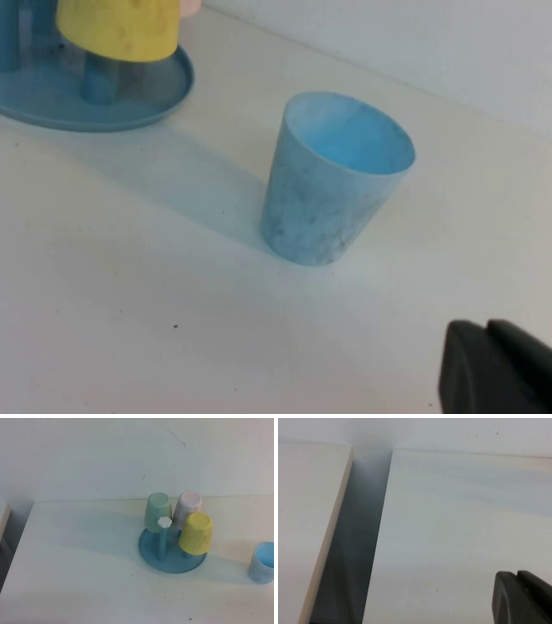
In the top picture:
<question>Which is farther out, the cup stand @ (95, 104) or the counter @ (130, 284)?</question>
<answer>The cup stand</answer>
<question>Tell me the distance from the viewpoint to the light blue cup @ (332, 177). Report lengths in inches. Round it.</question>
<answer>11 in</answer>
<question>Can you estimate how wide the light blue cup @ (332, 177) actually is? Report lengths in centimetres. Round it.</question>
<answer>7 cm</answer>
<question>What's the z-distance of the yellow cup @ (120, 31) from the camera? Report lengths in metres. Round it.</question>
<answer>0.31 m</answer>
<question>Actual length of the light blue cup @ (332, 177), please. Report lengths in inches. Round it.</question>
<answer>4 in</answer>
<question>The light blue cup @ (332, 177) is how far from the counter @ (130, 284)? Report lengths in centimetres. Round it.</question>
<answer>12 cm</answer>
